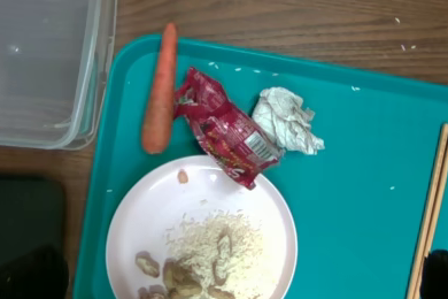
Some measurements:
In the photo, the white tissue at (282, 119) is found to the right of the gripper.
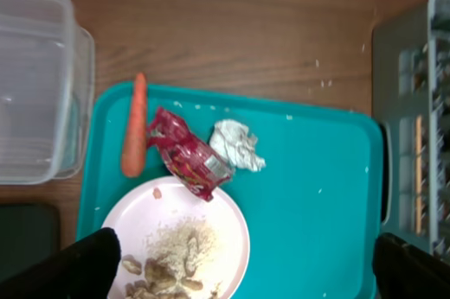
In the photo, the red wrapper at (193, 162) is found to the left of the gripper.
